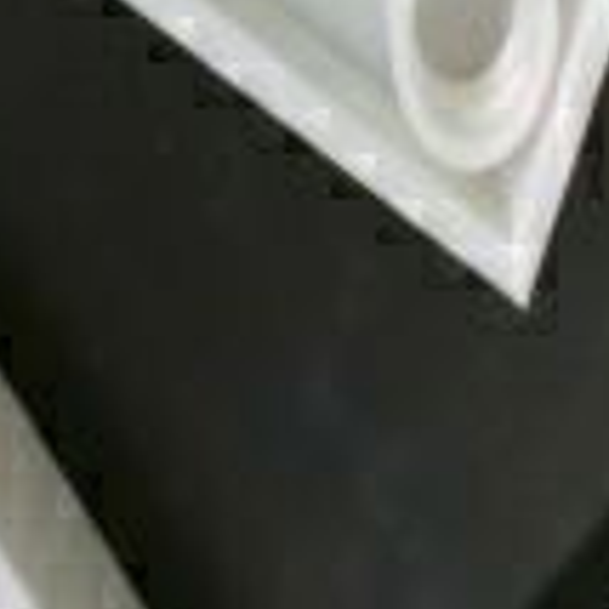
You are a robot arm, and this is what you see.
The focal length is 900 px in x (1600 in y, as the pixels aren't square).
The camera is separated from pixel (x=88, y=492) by 23.6cm.
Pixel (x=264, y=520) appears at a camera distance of 23.6cm.
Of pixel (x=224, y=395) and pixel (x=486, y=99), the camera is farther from pixel (x=224, y=395).
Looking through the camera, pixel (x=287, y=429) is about 23.0cm away.
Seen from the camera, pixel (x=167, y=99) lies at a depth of 21.1cm.
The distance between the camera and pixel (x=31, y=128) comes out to 21.3cm.
